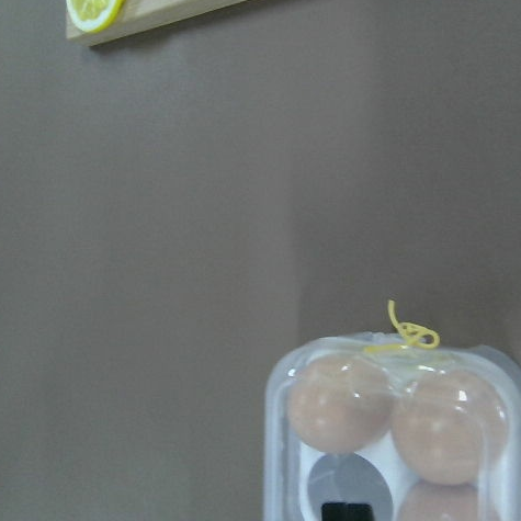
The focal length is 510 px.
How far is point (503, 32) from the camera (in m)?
0.227
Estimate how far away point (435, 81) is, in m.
0.243
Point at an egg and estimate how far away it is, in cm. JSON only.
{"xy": [339, 399], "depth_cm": 20.3}
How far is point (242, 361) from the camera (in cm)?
30.3
